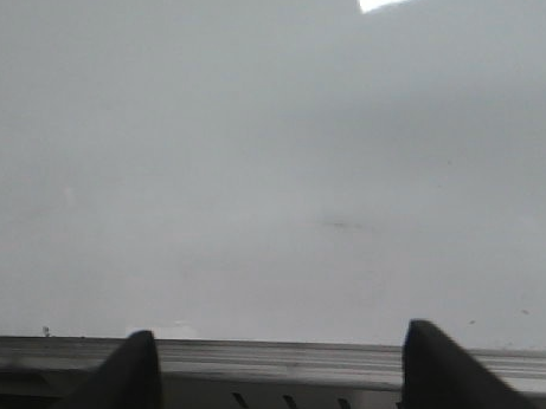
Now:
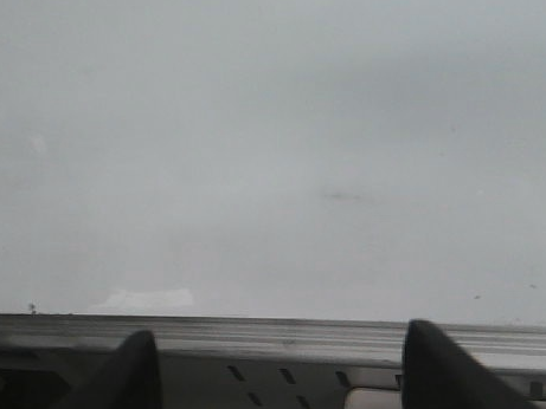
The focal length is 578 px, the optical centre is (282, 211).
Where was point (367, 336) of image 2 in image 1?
[367, 359]
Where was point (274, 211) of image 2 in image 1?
[279, 238]
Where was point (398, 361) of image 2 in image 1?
[398, 381]
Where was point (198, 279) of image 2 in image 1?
[205, 303]
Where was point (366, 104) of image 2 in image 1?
[366, 139]
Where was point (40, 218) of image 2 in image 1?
[56, 244]
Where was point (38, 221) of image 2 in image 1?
[54, 247]
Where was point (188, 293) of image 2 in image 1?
[196, 317]
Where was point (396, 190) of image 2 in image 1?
[394, 220]
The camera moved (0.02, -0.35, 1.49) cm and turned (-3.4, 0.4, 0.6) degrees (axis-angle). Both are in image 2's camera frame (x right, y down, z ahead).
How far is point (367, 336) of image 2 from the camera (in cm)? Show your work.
Match in image 1: (367, 359)
Lens distortion: small
Corrected for the turn = (367, 359) rotated by (3.4, -0.4, -0.6) degrees = (363, 322)
Disparity in y = 322 - 336 = -14 px
Pixels from centre = 322 - 211 = 111 px
Depth = (focal length * move down - pixels from centre * move ahead) / disparity = (578 * (-0.35) - 111 * 1.49) / (-14) = (-202.3 - 165.39) / (-14) = -367.69 / (-14) = 26.3 cm
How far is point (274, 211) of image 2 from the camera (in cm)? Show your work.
Match in image 1: (279, 238)
Lens distortion: small
Corrected for the turn = (279, 238) rotated by (3.4, -0.4, -0.6) degrees = (275, 204)
Disparity in y = 204 - 211 = -7 px, too small to triangulate
Depth by eye ≈ 27.5 cm
